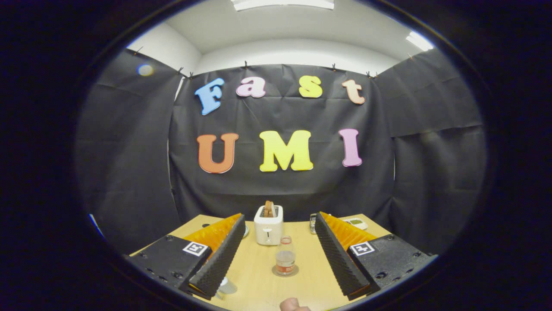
Query: Find the depth of the spot at pixel 343,75.
Result: 953 mm.
Query: Identify the one closer to the camera: the spot at pixel 217,227 or the spot at pixel 277,203.
Result: The spot at pixel 217,227.
Query: If I drew a straight line from the spot at pixel 330,208 to the spot at pixel 277,182, how long would it be?
Result: 402 mm.
Query: I'd like the distance from the camera to the spot at pixel 326,182.
Result: 843 mm.
Query: What's the camera depth reading for the spot at pixel 330,208?
Result: 839 mm.
Query: Say the depth of the spot at pixel 277,182.
Result: 849 mm.
Query: Compute the depth of the spot at pixel 390,176 in camera coordinates.
Result: 847 mm.
